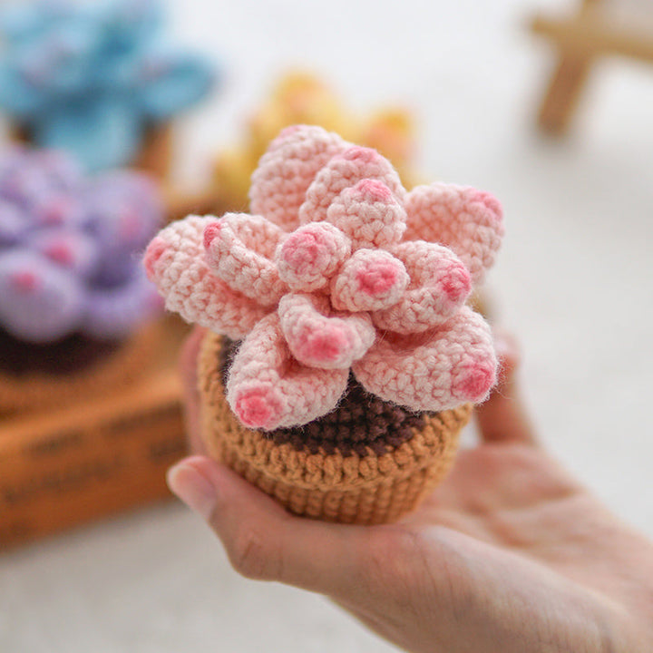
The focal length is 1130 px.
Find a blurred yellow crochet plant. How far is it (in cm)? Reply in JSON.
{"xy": [314, 112], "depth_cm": 50.2}
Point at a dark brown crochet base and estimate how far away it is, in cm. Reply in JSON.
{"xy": [345, 422], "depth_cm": 30.2}
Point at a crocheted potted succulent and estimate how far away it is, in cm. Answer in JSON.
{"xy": [336, 325], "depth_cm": 27.2}
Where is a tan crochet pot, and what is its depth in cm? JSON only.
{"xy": [320, 469], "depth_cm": 30.1}
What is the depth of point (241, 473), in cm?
33.3
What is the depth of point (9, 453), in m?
0.41
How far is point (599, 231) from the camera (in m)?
0.61
